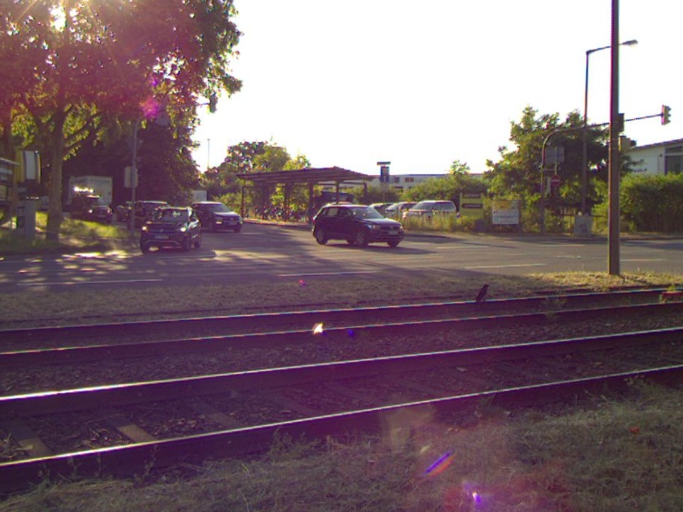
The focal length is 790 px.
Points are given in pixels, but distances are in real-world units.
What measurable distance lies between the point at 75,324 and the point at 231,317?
2161 mm

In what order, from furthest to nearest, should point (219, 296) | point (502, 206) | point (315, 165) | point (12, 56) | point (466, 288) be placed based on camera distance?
point (315, 165) > point (502, 206) > point (12, 56) > point (466, 288) > point (219, 296)

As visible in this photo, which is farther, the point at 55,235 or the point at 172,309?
the point at 55,235

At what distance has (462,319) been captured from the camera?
1099 centimetres

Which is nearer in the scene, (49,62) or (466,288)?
(466,288)

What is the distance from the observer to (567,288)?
51.4 ft

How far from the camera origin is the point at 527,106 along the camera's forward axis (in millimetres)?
50287

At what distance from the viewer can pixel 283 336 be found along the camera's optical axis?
9202 millimetres

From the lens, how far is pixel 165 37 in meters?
37.9

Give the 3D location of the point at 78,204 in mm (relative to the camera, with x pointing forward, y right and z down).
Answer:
(46874, -16110, -2998)

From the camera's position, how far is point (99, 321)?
31.0ft

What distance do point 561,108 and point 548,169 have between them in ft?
17.3

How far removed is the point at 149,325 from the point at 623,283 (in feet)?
35.2

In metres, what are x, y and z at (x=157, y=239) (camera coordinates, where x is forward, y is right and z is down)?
(28.06, -6.67, -0.56)

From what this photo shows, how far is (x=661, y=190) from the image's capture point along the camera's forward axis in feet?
173

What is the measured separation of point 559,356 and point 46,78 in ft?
137

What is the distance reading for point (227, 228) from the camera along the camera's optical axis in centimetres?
3992

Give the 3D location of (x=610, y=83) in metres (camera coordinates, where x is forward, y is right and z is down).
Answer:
(18.15, 5.88, -3.70)

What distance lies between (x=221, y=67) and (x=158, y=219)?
1978cm

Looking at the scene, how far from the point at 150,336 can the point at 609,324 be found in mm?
6171

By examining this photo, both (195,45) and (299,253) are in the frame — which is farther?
(195,45)

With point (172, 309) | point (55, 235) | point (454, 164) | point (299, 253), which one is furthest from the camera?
point (454, 164)

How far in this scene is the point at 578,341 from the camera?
31.0 ft
